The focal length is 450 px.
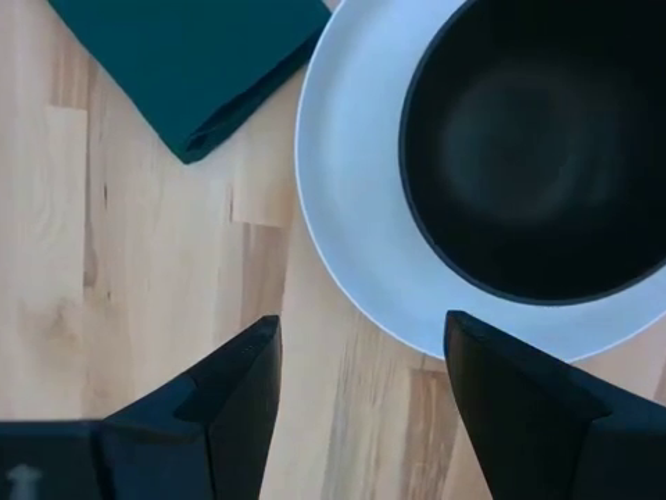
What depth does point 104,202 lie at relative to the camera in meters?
0.275

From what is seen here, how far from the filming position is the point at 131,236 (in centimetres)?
28.0

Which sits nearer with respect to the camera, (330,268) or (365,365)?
(330,268)

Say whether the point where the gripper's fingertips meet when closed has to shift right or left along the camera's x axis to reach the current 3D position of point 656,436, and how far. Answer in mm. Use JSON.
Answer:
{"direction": "right", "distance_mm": 28}

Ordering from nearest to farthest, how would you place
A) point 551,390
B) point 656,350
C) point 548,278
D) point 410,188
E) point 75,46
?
point 551,390 → point 410,188 → point 548,278 → point 75,46 → point 656,350

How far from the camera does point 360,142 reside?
0.891 feet

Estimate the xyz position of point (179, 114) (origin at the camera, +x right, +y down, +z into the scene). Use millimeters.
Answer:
(-84, -74, 244)

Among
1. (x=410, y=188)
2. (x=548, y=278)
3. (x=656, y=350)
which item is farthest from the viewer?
(x=656, y=350)

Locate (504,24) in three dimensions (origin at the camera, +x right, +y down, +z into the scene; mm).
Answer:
(83, -109, 220)

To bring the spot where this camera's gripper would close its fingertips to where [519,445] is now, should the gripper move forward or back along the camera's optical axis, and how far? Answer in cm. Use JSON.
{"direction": "back", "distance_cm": 3.6}

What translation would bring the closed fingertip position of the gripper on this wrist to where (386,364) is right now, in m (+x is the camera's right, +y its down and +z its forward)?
(0.029, 0.057, 0.193)

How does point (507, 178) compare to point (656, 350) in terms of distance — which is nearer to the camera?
point (507, 178)

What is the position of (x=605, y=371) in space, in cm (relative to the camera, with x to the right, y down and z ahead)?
(18.5, 8.3, 30.8)

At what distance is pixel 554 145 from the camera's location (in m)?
0.265

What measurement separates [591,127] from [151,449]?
285mm

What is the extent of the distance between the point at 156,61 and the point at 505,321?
25.7 cm

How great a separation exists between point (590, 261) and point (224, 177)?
20.9 centimetres

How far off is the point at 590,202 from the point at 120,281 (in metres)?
0.286

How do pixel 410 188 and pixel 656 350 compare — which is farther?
pixel 656 350

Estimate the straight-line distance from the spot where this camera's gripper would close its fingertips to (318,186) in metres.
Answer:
0.163

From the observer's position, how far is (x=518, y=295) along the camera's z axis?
21.7cm

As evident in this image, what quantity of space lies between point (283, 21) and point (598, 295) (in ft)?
0.701

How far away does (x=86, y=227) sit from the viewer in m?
0.278

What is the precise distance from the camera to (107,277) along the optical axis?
284 millimetres

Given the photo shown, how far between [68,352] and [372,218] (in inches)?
8.65

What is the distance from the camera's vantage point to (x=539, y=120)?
264mm

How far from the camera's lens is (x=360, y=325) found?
0.297 metres
